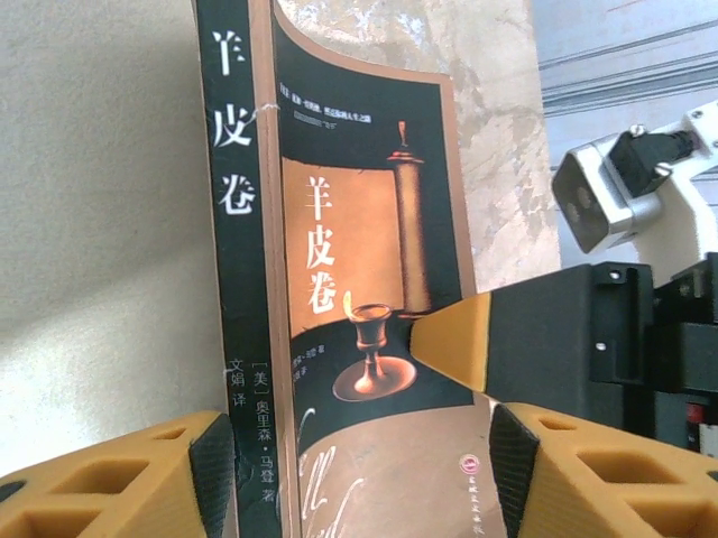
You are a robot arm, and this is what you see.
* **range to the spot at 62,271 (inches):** 5
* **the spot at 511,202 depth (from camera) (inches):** 12
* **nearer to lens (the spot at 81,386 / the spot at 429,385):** spot at 81,386
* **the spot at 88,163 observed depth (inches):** 5
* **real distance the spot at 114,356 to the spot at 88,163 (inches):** 2
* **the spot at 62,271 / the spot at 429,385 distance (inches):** 6
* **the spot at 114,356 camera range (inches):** 5
